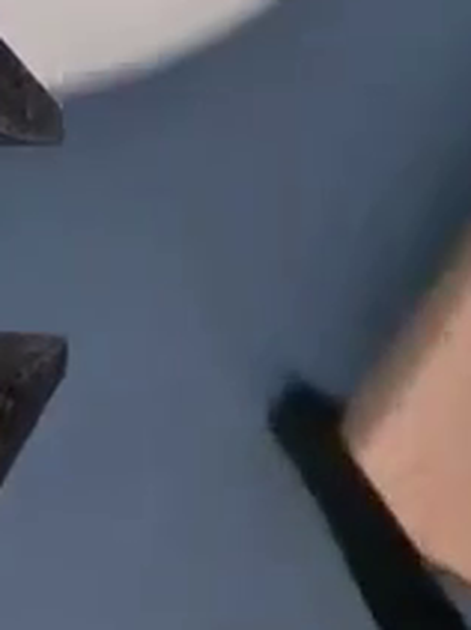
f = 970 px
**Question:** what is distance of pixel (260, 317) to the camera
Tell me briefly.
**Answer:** Around 21.6 cm.

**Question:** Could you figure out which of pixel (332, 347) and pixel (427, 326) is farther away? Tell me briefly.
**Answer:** Pixel (332, 347).

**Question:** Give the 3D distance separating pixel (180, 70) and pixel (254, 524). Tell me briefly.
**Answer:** Somewhere around 10.2 cm.

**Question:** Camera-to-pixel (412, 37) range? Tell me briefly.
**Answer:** The depth is 20.6 cm.

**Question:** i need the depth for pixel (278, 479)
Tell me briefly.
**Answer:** Pixel (278, 479) sits about 22.5 cm away.

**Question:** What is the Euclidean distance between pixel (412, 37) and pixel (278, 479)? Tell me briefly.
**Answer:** Just about 10.2 cm.

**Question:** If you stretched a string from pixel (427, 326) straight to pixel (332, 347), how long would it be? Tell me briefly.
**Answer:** Looks like 4.6 cm.

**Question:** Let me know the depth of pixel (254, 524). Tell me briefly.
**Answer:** Pixel (254, 524) sits about 22.7 cm away.

